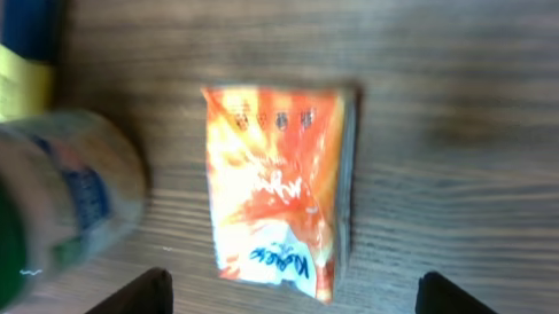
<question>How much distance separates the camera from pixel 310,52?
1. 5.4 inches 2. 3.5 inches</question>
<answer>1</answer>
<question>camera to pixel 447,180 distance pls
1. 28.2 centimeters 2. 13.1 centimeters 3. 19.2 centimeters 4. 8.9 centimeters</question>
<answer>2</answer>
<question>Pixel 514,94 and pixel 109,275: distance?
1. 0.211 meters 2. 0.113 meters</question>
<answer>1</answer>
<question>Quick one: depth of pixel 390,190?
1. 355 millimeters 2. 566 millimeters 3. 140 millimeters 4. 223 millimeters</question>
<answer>3</answer>
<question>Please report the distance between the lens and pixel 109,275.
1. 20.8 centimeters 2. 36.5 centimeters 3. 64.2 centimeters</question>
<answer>1</answer>
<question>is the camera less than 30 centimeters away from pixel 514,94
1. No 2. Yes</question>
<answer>2</answer>
